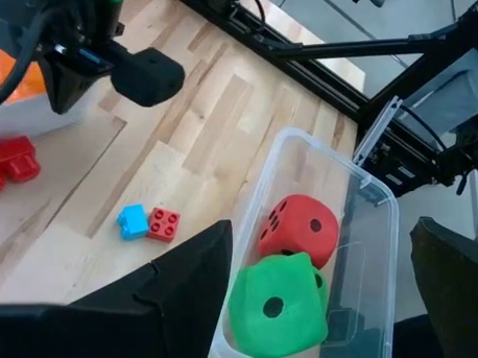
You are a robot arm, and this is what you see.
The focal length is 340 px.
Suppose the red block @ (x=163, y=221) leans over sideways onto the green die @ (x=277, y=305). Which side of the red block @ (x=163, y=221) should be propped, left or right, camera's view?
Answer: Right
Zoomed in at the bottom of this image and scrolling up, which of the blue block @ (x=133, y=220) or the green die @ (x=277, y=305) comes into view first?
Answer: The green die
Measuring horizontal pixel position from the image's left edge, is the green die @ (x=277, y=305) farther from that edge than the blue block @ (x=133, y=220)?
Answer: Yes
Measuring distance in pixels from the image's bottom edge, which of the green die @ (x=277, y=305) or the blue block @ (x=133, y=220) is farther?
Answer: The blue block
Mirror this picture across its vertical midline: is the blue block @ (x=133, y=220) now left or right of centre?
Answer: Right
